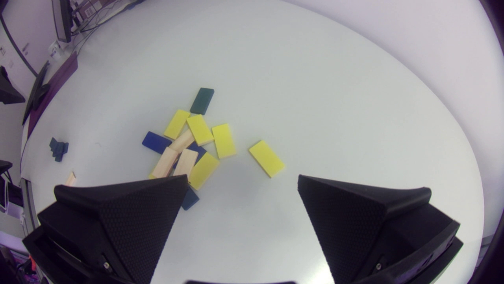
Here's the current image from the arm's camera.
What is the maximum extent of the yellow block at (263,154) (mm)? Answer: ~41 mm
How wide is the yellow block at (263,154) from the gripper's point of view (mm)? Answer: ~21 mm
